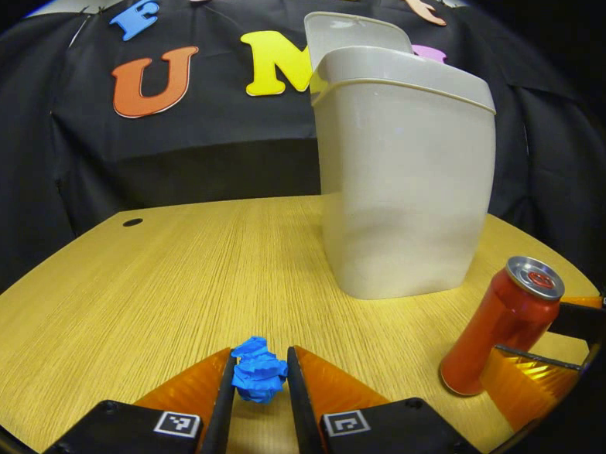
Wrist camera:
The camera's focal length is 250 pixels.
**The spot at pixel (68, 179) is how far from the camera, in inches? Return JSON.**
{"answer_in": 20.6}

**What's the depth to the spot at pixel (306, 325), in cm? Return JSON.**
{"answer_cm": 22.1}

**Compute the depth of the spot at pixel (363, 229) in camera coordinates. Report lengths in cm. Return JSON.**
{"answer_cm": 22.5}

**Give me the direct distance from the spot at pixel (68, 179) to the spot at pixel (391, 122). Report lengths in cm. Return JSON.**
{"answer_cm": 90.2}

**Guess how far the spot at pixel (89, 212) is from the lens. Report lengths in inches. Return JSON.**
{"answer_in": 23.5}

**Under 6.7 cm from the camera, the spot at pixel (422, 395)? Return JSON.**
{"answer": false}

